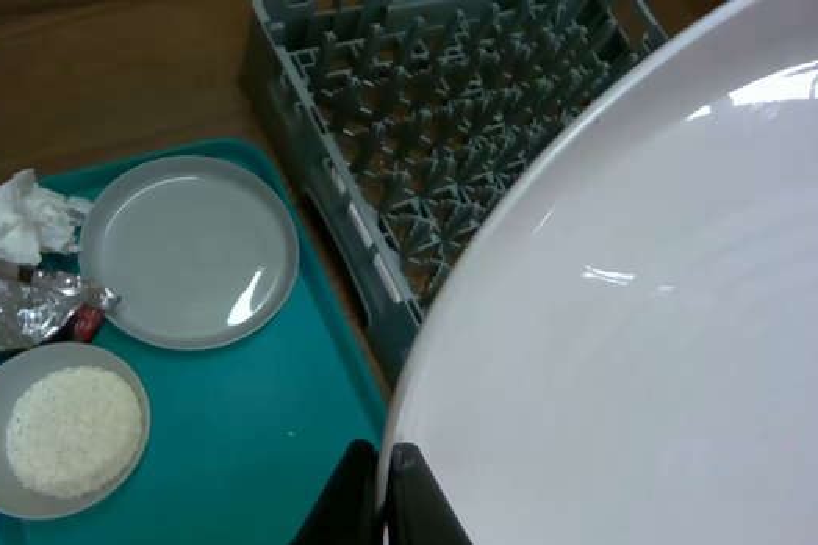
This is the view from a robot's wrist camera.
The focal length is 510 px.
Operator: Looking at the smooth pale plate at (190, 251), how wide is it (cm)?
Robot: Best guess: 18.5 centimetres.
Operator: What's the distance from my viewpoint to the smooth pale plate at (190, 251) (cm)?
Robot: I'd say 47.0 centimetres.
